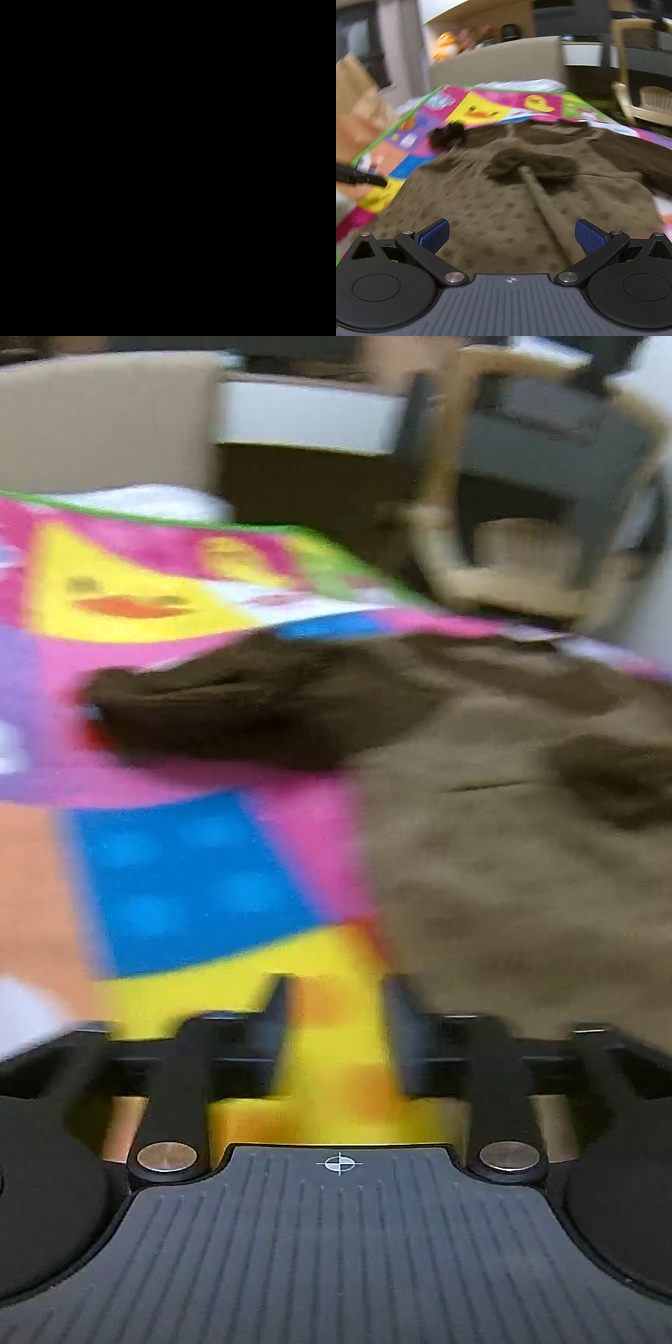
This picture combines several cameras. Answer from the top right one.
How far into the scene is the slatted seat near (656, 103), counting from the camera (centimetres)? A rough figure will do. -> Depth: 69 centimetres.
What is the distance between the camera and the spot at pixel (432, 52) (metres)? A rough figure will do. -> It's about 1.55 metres away.
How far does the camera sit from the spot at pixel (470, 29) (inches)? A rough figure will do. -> Depth: 62 inches.
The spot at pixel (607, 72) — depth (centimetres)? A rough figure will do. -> Around 77 centimetres.
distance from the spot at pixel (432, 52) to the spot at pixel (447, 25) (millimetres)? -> approx 368 millimetres
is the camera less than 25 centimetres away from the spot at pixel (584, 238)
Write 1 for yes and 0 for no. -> 1
